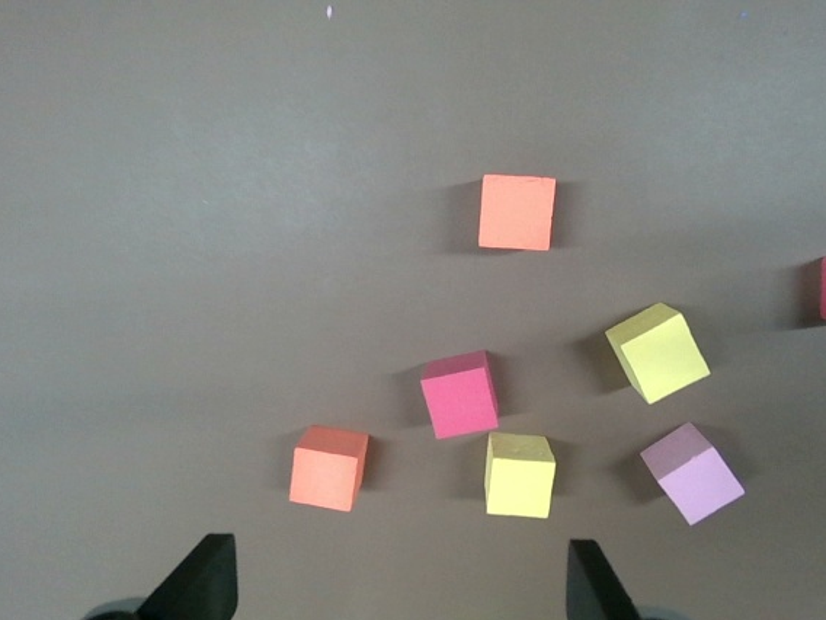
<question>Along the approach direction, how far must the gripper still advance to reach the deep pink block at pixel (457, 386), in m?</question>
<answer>I'd say 0.353 metres.</answer>
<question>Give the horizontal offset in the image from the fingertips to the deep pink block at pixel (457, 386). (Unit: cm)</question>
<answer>2.7 centimetres right or so.</answer>
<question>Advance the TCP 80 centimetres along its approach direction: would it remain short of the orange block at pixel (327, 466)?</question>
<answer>No.</answer>
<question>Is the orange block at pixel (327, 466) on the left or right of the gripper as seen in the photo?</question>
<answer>Easy: left.</answer>
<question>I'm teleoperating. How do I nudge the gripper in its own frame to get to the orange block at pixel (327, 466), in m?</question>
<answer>You'd move 0.097 metres left, 0.079 metres down and 0.377 metres forward.</answer>
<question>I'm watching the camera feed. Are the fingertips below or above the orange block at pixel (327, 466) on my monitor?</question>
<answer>The fingertips appear below the orange block at pixel (327, 466) in the picture.</answer>
